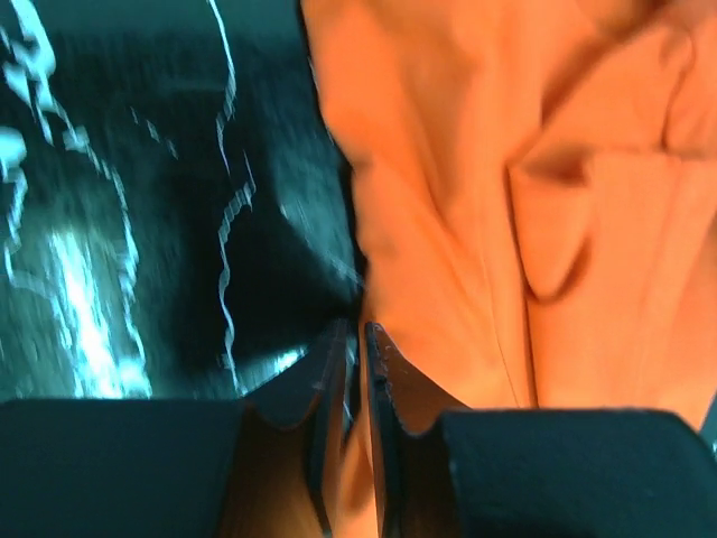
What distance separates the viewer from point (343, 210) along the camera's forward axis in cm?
14.1

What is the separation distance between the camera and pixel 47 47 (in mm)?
103

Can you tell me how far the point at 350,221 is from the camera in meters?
0.14

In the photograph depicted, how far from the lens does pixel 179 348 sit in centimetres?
13.5

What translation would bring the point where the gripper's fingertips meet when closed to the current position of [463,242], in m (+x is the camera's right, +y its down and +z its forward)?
(0.037, -0.030, 0.000)

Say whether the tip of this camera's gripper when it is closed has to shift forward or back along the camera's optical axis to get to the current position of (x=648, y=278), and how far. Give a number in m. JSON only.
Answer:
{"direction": "forward", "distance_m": 0.038}

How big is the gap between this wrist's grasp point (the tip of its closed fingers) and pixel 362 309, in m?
0.008

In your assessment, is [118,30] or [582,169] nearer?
[118,30]

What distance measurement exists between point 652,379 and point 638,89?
0.432 feet

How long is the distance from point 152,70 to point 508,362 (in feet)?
0.51

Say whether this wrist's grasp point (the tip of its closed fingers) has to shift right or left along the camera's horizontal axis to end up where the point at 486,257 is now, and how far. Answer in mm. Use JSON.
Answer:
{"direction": "right", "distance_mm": 47}

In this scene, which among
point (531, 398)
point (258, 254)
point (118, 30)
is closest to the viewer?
point (118, 30)

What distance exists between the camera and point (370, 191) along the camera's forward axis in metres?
0.14

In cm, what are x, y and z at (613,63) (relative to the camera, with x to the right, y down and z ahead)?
(9.0, -7.5, 15.4)

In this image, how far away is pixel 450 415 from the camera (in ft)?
0.13

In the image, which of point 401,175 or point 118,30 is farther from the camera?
point 401,175

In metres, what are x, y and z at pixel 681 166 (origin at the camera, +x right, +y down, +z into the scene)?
(0.131, -0.043, 0.176)

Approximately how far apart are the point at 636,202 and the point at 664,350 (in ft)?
0.26

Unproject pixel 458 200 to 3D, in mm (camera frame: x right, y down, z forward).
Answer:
(32, -24, 143)

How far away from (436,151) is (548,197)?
4.6cm

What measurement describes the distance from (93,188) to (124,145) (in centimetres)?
1.4

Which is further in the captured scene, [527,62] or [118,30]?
[527,62]

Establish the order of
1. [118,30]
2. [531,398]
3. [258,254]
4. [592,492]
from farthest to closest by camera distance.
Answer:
[531,398] → [258,254] → [118,30] → [592,492]

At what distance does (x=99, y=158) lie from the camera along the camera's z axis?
113 mm

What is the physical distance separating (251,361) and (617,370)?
6.24 inches

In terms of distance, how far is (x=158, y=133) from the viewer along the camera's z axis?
117 millimetres

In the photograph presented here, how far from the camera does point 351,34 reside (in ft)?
0.40
